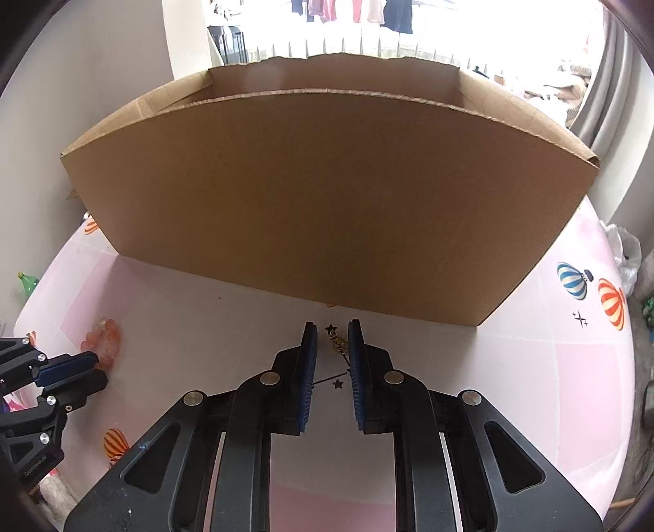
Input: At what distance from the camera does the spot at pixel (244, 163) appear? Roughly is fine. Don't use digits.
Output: Eighty-seven millimetres.
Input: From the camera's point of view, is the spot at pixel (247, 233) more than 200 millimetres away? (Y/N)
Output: N.
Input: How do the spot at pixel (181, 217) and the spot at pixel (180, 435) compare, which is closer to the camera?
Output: The spot at pixel (180, 435).
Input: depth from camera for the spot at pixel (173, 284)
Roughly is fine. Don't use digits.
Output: One hundred seventy-three millimetres.
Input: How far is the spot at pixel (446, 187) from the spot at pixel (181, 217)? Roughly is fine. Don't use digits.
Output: One hundred thirty-three millimetres.
